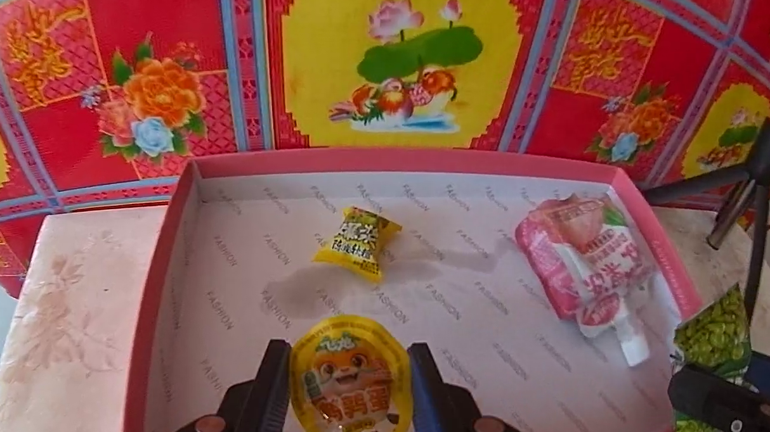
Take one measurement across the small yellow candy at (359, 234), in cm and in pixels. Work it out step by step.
Real size: about 3.0 cm
Endpoints: (347, 268), (369, 211)
Apparent size = sqrt((369 - 347)^2 + (268 - 211)^2) = 61 px
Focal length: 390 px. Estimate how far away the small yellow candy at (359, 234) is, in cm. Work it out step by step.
Depth = focal length * real size / apparent size = 390 * 3.0 / 61 = 19.2 cm
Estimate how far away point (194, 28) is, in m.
0.14
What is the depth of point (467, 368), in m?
0.16
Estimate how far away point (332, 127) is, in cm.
19.3
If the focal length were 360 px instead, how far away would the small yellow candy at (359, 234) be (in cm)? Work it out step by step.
Depth = focal length * real size / apparent size = 360 * 3.0 / 61 = 17.7 cm
